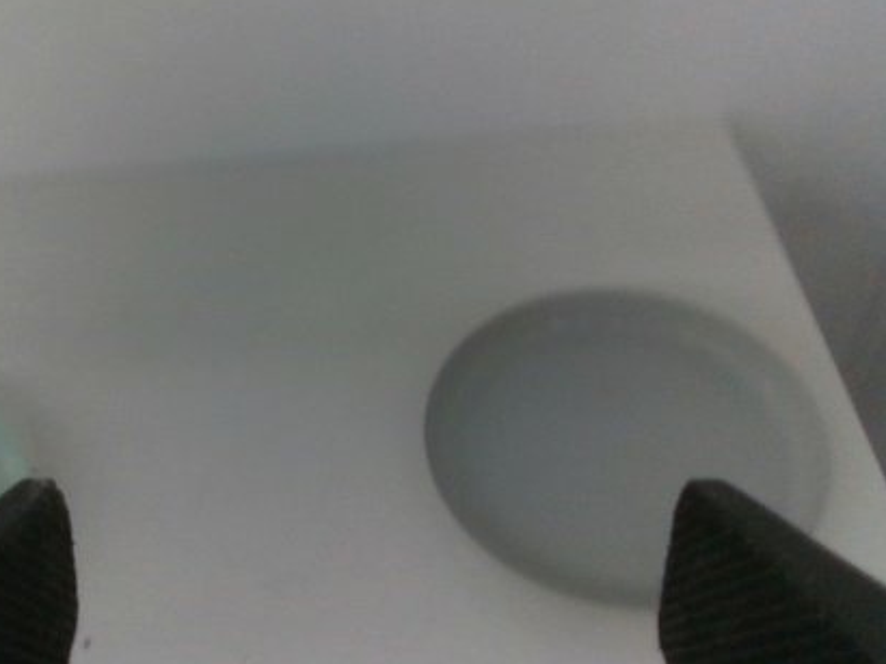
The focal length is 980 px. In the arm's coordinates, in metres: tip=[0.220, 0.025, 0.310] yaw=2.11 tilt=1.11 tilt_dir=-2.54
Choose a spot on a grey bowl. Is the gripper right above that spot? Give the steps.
Grey bowl: at (629, 442)
Where the gripper would land: below the image
Offset right in the image: about 0.110 m
Offset up in the image: about 0.215 m
Image right, in the arm's axes = (cos(yaw), sin(yaw)) = (cos(2.11), sin(2.11)) = (-0.513, 0.858)
Image up, in the arm's axes = (-sin(yaw), cos(yaw)) = (-0.858, -0.513)
Move = offset right * image right + offset up * image up = 0.110 * (-0.513, 0.858) + 0.215 * (-0.858, -0.513) = (-0.241, -0.016) m
Goal = tip + move = (0.220, 0.025) + (-0.241, -0.016) = (-0.021, 0.009) m
Length of the move = sqrt((-0.241)^2 + (-0.016)^2) = 0.242 m
Lined up (within 0.02 m)? 0.242 >= 0.02, so no
